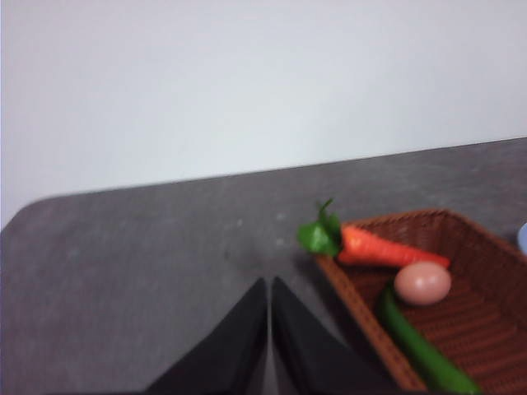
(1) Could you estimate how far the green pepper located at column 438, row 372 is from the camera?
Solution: Approx. 0.280 m
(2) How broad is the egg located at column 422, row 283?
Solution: Approx. 0.055 m
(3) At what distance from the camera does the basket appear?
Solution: Approx. 0.369 m
